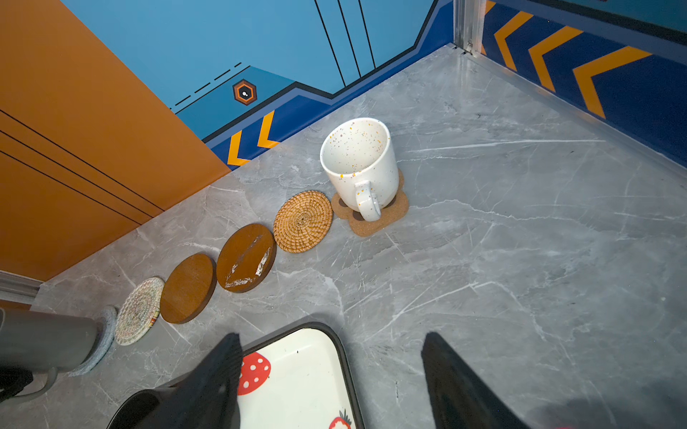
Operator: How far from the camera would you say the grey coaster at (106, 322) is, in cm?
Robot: 44.0 cm
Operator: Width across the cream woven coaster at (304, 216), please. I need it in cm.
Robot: 10.5 cm
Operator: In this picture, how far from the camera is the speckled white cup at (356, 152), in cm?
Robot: 35.6 cm
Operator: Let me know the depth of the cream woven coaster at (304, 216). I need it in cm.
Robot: 39.7 cm
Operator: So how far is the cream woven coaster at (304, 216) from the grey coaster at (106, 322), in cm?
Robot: 41.3 cm
